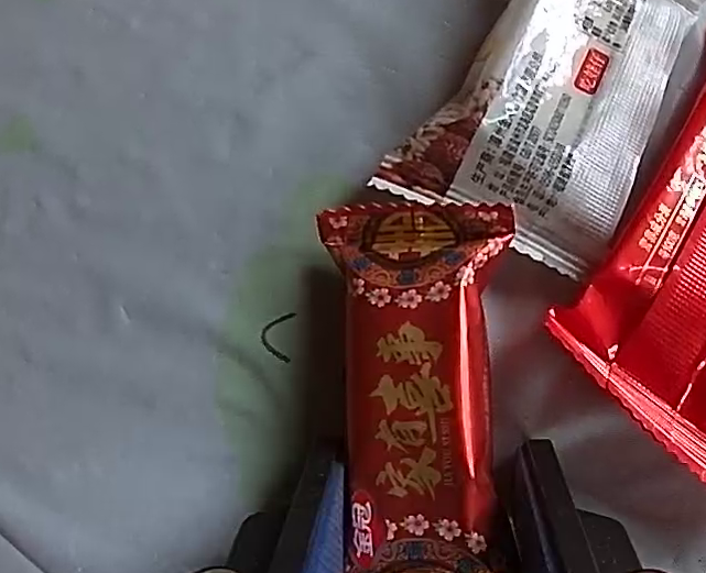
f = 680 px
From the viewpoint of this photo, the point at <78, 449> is 0.127 meters away.
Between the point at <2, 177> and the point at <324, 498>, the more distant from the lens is the point at <2, 177>.
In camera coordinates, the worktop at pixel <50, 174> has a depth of 0.147 meters.
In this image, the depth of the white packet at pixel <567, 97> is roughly 0.132 meters.
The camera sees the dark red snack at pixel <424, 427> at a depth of 0.108 meters.
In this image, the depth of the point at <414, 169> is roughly 0.133 meters.
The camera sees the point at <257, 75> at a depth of 0.151 meters.
